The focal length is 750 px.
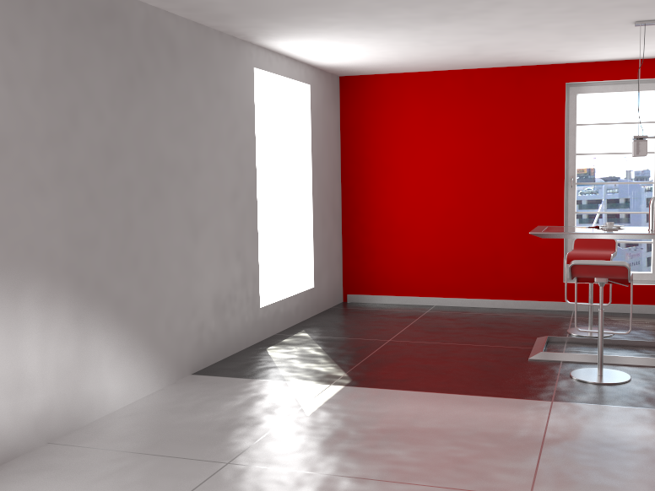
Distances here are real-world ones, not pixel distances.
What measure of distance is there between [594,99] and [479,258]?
81.1 inches

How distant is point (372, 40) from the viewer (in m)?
6.38

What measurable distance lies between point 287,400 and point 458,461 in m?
1.46

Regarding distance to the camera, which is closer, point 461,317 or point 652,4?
point 652,4

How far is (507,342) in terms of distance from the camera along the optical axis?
21.1 ft

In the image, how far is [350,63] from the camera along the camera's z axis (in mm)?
7623

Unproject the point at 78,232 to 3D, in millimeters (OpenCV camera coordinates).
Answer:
(-1440, -75, 4416)

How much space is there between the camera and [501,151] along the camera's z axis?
7.97 m

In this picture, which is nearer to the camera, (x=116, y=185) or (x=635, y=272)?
(x=116, y=185)

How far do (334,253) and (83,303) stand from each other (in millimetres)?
4288

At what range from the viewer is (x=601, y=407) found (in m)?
4.53

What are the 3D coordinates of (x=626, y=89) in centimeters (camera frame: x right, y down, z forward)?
(309, -161, 757)

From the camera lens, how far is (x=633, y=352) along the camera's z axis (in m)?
5.94

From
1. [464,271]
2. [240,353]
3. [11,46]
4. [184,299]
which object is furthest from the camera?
[464,271]

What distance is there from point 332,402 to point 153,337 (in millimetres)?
1313

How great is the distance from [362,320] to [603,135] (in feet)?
10.4

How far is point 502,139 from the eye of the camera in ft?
26.1

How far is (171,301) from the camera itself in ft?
17.5

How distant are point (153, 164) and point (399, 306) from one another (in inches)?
157

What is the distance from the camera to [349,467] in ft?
12.1

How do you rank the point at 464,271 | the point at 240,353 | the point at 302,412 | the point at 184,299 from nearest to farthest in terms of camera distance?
the point at 302,412 < the point at 184,299 < the point at 240,353 < the point at 464,271

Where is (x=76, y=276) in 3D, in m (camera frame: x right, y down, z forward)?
(-1.45, 0.18, 4.41)
